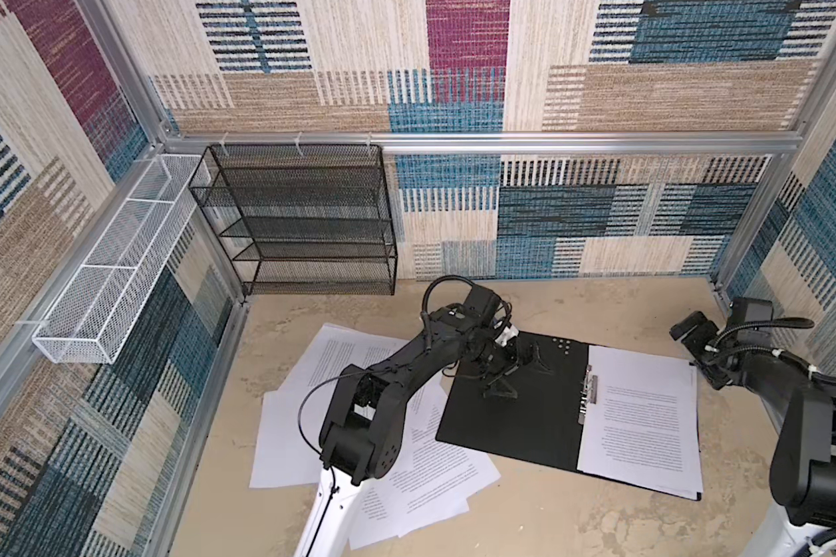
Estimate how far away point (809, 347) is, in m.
0.974
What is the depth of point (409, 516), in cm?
88.2
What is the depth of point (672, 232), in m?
1.176
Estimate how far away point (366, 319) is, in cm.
116.0
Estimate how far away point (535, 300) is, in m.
1.210
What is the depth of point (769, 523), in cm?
58.2
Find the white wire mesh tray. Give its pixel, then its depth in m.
(169, 191), 0.916 m
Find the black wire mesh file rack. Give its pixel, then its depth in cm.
(292, 217), 112.1 cm
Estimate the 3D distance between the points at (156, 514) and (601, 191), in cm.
109.3
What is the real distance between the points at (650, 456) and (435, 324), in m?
0.487
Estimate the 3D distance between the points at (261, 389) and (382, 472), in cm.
50.3
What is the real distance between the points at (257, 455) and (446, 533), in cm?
38.9
